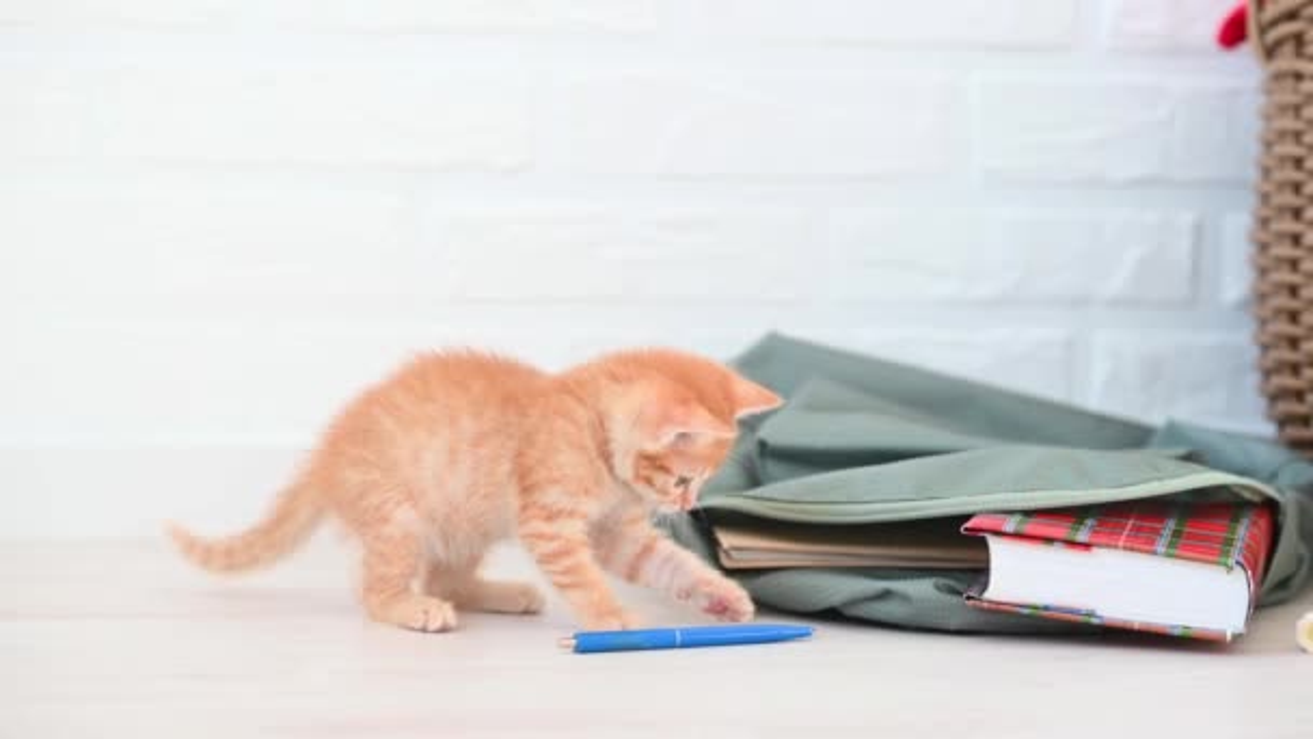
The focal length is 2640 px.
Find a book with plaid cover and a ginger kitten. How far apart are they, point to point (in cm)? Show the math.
Book with plaid cover: pixel (1130, 565), depth ≈ 143.4 cm
Ginger kitten: pixel (512, 485), depth ≈ 148.3 cm
Difference across the image ≈ 34.1 cm
Depth difference = 148.3 − 143.4 = 4.9 cm
Total distance = √(difference across the image² + depth difference²) = √(34.1² + 4.9²) = 34.5 cm
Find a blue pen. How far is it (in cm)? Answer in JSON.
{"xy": [681, 638], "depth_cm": 145.6}
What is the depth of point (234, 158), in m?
1.81
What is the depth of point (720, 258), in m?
1.87
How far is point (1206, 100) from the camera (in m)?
1.92
